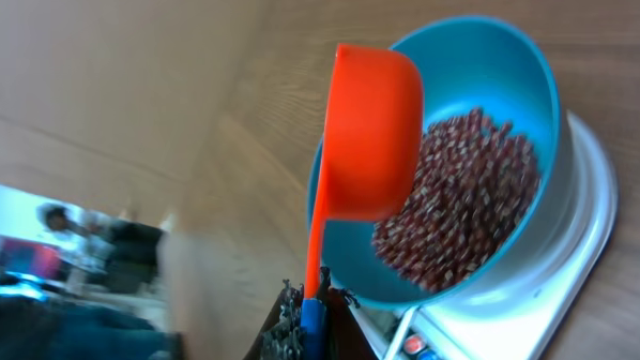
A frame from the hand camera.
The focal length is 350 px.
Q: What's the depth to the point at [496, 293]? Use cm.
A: 19.4 centimeters
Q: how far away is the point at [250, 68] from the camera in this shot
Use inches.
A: 32.9 inches
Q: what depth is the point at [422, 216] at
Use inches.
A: 9.3 inches
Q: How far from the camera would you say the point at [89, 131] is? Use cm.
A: 81.5 centimeters
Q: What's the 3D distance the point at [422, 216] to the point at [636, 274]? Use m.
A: 0.113 meters
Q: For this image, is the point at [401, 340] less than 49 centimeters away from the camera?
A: yes
